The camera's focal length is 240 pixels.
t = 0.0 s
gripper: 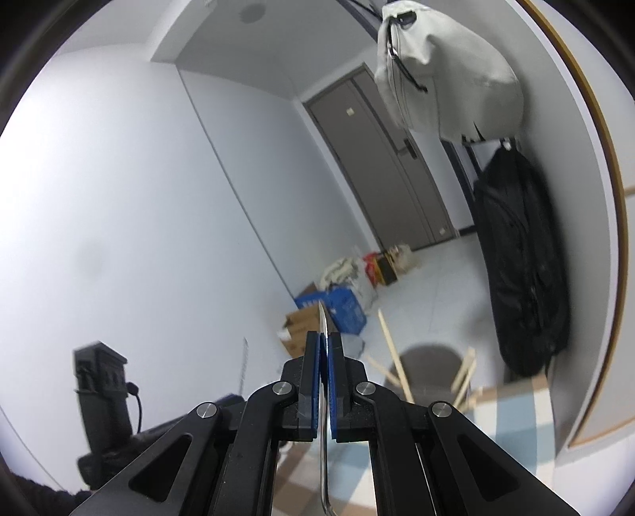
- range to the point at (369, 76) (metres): 1.81
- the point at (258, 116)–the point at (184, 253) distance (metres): 1.47
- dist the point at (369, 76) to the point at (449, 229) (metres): 1.78
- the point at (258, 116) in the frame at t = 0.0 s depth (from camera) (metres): 1.75
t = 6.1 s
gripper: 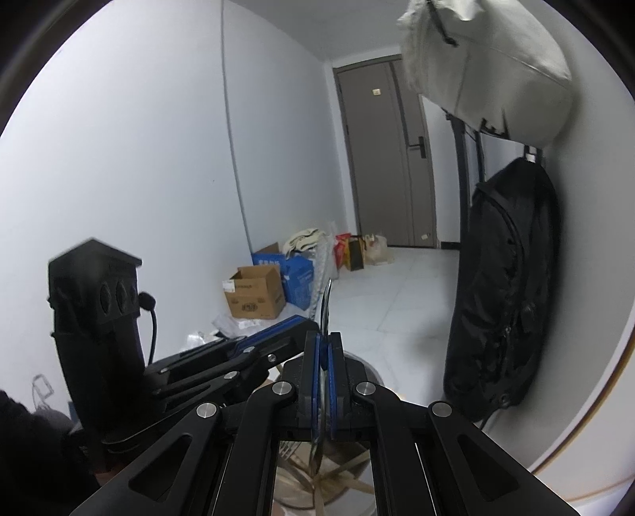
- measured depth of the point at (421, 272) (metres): 1.77
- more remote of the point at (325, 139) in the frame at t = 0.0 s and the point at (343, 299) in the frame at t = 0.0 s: point at (325, 139) in the frame at t = 0.0 s
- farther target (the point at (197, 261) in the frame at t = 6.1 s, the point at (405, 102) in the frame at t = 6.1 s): point at (405, 102) in the frame at t = 6.1 s
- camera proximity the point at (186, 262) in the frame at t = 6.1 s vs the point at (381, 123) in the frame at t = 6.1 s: point at (186, 262) in the frame at t = 6.1 s
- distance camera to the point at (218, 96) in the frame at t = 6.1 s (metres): 1.03
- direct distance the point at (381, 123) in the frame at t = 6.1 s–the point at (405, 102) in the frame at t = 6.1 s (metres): 0.34
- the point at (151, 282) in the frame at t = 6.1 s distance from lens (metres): 0.88
